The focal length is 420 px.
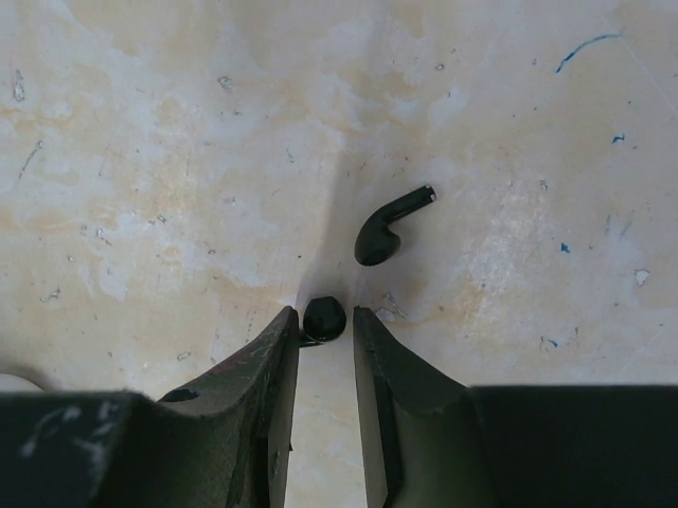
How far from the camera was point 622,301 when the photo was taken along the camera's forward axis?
0.443ft

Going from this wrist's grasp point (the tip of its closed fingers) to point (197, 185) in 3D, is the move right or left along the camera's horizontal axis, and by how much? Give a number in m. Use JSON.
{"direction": "left", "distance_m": 0.047}

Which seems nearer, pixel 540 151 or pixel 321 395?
pixel 540 151

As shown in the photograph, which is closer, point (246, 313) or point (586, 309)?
point (586, 309)

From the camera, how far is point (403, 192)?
0.136 m

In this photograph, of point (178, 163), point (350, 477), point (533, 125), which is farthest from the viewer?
point (350, 477)

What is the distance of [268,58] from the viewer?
13.0 cm

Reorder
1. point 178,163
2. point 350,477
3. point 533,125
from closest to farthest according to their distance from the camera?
point 533,125
point 178,163
point 350,477

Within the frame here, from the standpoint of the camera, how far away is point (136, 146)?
0.147 meters

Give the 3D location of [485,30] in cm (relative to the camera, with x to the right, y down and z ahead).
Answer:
(4.2, -6.5, 11.8)

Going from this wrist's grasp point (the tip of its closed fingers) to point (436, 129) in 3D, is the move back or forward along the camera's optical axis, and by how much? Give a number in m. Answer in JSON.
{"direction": "back", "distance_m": 0.020}

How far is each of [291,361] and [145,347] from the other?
8.7cm

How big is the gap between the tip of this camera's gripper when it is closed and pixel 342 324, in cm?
0.7

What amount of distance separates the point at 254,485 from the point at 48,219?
0.149m

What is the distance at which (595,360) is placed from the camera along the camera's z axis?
0.468ft

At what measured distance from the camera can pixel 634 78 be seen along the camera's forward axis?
116 mm

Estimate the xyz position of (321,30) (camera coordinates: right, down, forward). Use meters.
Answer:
(-0.005, -0.069, 0.125)

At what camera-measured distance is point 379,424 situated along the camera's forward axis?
0.075 m

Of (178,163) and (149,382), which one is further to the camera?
(149,382)

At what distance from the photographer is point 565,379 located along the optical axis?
5.78 inches

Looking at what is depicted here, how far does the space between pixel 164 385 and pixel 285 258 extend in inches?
3.27

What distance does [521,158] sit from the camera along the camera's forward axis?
12.7 cm

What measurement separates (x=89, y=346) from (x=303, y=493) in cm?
11.4

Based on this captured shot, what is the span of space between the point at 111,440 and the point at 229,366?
2.37 inches

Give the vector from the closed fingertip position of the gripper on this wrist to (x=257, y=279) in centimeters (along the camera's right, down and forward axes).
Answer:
(-2.6, -1.2, 0.6)

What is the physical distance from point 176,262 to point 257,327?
4.0cm

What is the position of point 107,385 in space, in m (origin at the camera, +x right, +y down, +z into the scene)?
(-0.103, 0.057, 0.184)
